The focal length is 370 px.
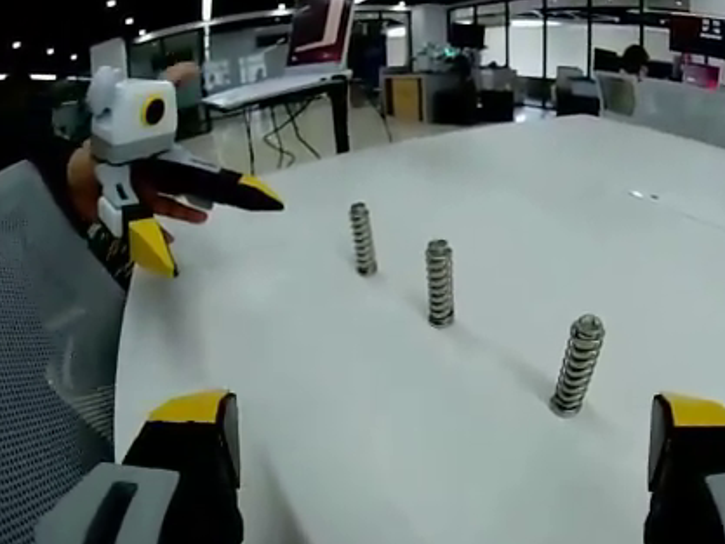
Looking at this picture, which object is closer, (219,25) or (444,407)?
(444,407)

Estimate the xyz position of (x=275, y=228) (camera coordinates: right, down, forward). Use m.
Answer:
(-0.099, -0.047, 0.410)

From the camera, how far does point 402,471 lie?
0.15 m

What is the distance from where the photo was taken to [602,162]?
0.50m

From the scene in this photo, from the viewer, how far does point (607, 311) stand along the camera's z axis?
0.698 ft

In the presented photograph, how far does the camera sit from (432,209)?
402 millimetres

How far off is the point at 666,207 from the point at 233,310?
483 mm

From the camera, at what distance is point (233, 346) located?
24.4 cm

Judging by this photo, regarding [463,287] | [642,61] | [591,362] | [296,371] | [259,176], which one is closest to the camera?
[591,362]

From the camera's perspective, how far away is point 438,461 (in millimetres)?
153

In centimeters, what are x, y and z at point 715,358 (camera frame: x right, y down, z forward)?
(21.5, 6.3, 14.8)

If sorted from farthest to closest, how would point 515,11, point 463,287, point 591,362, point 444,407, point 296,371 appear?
point 515,11
point 463,287
point 296,371
point 444,407
point 591,362

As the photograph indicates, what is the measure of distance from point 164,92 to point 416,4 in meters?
6.89

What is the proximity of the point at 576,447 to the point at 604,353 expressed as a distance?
0.235 ft

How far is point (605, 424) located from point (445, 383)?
0.09m

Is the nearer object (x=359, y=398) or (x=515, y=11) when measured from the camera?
(x=359, y=398)

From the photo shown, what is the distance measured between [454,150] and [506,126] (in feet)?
0.96

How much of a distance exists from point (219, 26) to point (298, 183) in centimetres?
651.0

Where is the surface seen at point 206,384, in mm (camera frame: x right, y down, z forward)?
(-102, 72, 214)

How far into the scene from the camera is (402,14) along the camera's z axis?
17.667 ft

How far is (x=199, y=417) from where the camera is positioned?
88 millimetres

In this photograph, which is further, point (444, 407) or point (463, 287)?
point (463, 287)

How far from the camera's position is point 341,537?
127 millimetres
